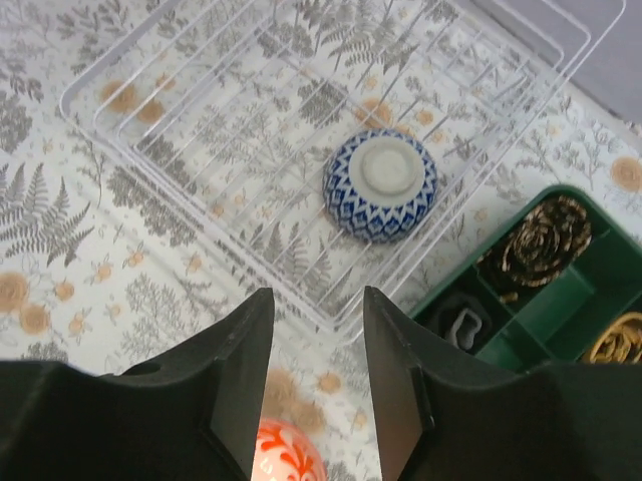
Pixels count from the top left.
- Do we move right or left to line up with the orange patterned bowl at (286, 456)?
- Left.
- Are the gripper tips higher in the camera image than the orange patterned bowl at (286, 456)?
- Yes.
